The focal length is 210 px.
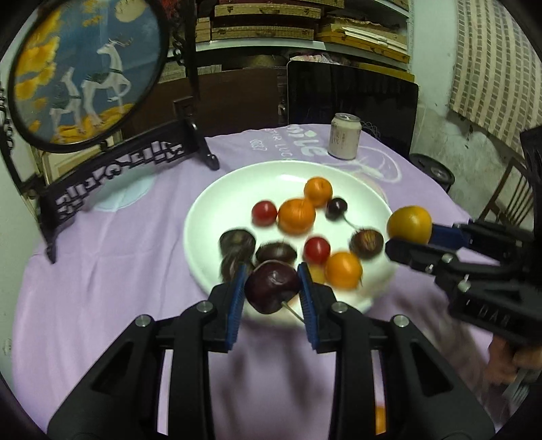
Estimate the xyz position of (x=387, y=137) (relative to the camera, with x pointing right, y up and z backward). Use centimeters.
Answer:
(77.2, 51.5, -115.9)

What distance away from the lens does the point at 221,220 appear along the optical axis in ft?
0.870

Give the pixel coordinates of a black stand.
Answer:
(85,67)

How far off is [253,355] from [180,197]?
26.0cm

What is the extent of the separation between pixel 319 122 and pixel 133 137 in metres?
0.954

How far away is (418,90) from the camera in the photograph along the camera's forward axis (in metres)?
0.965

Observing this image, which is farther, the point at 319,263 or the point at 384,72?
the point at 384,72

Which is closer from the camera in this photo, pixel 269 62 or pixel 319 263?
pixel 319 263

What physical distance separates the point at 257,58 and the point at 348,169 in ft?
2.970

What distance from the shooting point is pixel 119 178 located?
14.80 inches

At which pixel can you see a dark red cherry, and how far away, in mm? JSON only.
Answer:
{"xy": [273, 286], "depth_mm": 104}

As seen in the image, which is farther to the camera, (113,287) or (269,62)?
(269,62)

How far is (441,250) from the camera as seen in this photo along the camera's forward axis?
0.316 feet

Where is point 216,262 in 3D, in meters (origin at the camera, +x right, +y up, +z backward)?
(-0.059, -0.051, -0.214)

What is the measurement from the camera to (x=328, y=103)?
3.141 feet

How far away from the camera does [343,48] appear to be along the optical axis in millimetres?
875

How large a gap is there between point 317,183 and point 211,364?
0.245m

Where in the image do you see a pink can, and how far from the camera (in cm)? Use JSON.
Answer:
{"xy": [344, 140], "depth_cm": 38.6}

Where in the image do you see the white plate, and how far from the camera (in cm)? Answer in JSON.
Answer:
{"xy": [217, 210], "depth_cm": 27.0}

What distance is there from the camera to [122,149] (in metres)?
0.289

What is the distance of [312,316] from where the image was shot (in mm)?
78
